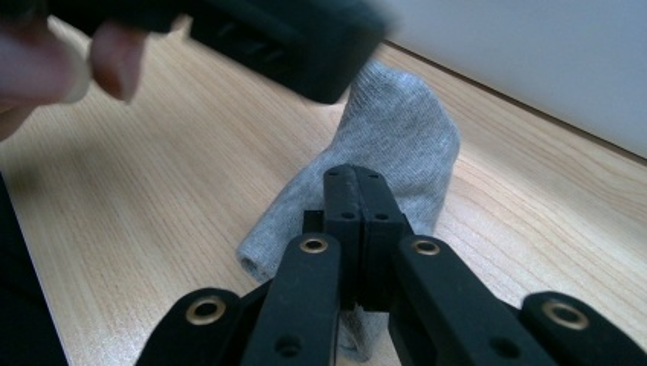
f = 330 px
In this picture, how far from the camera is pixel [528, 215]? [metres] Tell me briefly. Approximately 0.130 m.
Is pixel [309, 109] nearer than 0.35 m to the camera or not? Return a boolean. true
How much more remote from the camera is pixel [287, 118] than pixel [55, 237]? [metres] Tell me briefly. Roughly 0.037 m.
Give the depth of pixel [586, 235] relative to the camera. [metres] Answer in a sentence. It's about 0.124 m away.
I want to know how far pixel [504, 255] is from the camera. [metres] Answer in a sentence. It's roughly 0.120 m from the lens.
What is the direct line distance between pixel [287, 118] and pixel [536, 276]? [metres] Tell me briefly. Close to 0.125 m.
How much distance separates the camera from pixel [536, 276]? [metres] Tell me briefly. About 0.115 m.
